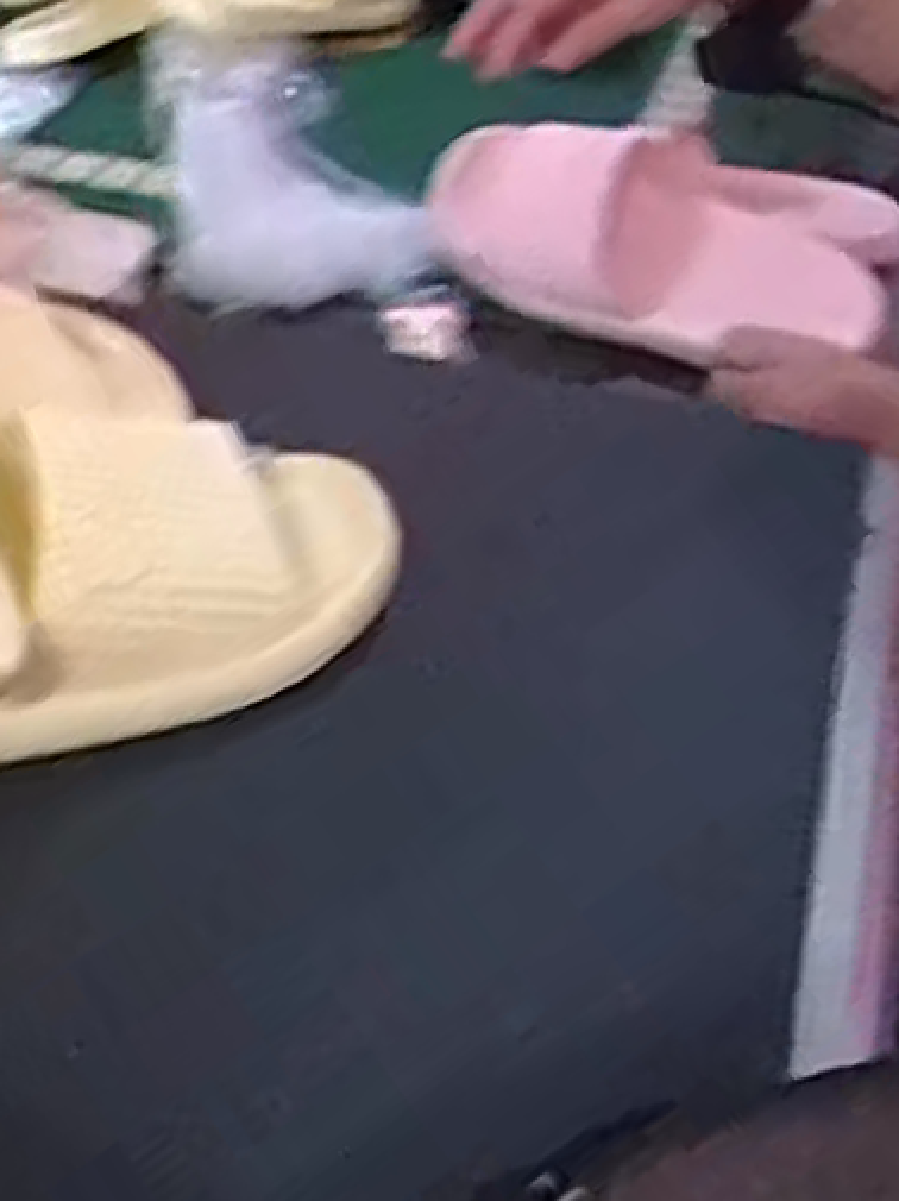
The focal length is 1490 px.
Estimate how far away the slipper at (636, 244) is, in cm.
82.4
